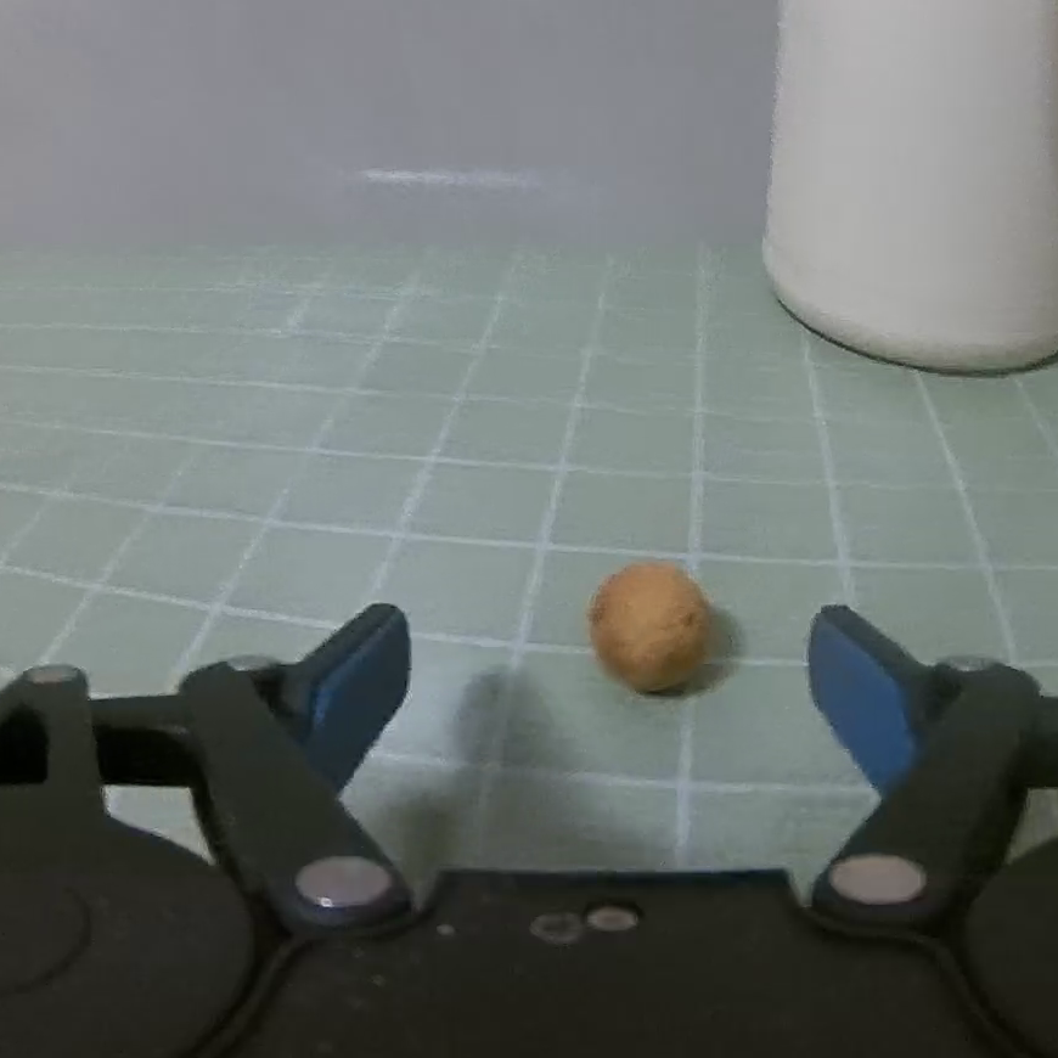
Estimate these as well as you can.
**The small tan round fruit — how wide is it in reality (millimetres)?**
24 mm

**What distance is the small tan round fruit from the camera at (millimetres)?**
174 mm

